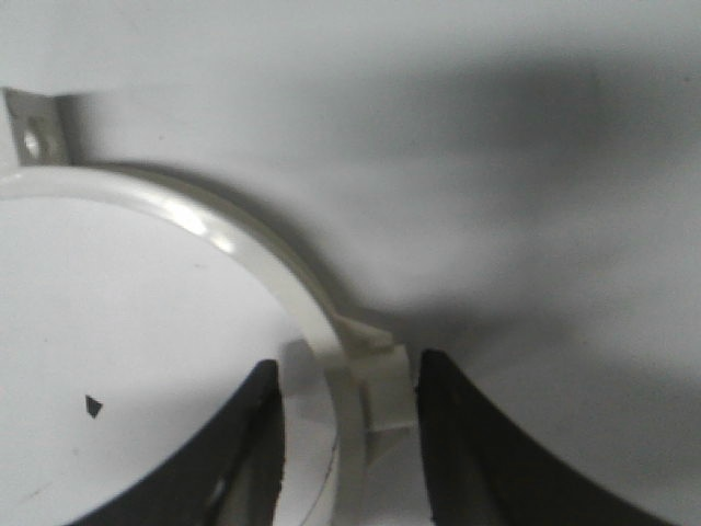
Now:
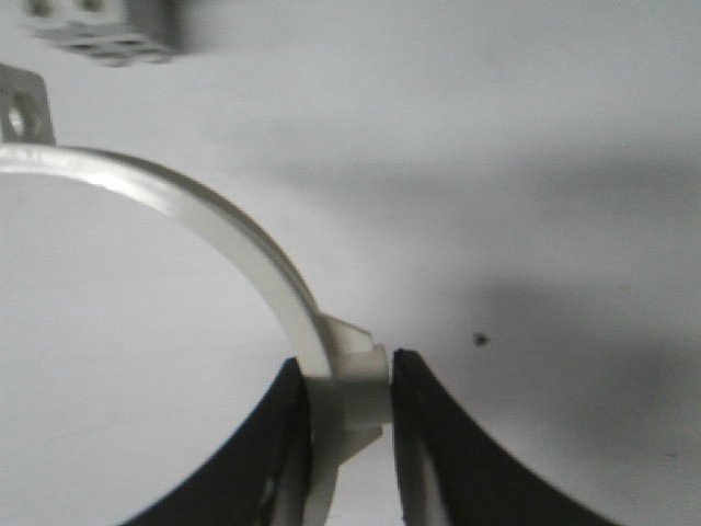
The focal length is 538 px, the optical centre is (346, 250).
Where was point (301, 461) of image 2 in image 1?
on the gripper
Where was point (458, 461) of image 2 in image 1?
on the gripper
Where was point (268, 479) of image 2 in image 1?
on the gripper
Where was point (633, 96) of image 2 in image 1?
out of view
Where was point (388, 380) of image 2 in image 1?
on the gripper
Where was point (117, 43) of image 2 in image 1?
out of view
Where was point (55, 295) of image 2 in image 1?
out of view
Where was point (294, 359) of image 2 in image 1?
on the gripper
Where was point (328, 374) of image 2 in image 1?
moved
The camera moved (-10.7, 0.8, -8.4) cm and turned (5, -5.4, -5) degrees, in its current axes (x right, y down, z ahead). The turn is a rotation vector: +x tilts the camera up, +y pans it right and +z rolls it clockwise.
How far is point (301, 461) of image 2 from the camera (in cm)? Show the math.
Match in image 1: it moves with the camera, so can't triangulate
Estimated depth ~ 7.5 cm
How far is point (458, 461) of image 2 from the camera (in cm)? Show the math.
Match in image 1: it moves with the camera, so can't triangulate
Estimated depth ~ 7.4 cm
